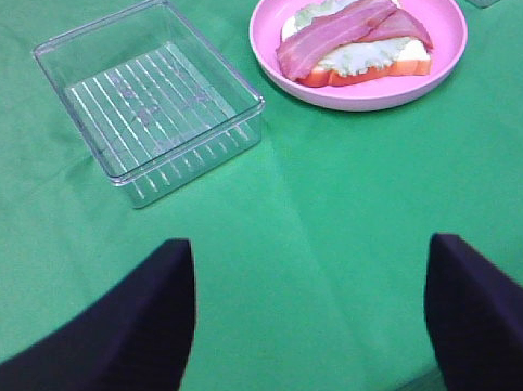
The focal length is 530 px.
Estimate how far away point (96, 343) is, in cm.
7.6
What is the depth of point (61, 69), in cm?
51.1
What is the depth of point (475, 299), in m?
0.091
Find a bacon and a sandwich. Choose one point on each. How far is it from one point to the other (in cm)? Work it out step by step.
Bacon: at (372, 18), depth ≈ 51.9 cm
Sandwich: at (344, 40), depth ≈ 50.9 cm
Offset across the image ≈ 3.6 cm
Depth offset = 51.9 - 50.9 = 1.0 cm
Distance = sqrt(offset across the image^2 + depth offset^2) = sqrt(3.6^2 + 1.0^2) = 3.7 cm
